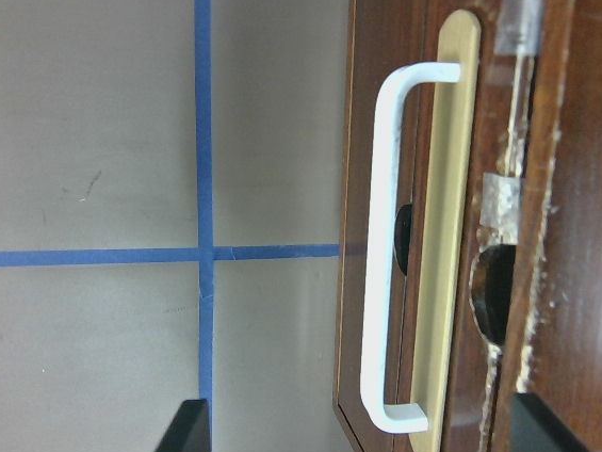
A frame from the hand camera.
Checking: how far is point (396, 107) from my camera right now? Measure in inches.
7.8
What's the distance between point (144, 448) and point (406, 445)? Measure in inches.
8.4
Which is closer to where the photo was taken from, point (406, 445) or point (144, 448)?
point (406, 445)
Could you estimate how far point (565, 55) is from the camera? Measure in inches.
5.9
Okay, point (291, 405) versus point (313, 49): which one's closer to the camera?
point (313, 49)
